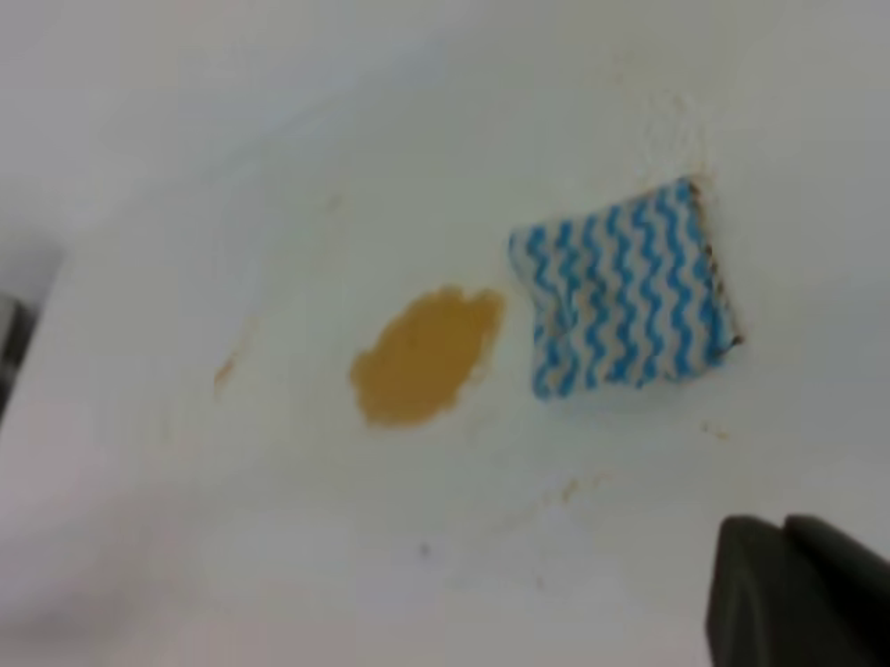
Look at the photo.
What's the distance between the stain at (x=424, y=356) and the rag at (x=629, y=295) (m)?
0.121

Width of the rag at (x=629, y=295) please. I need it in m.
0.085

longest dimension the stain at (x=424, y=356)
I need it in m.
0.096

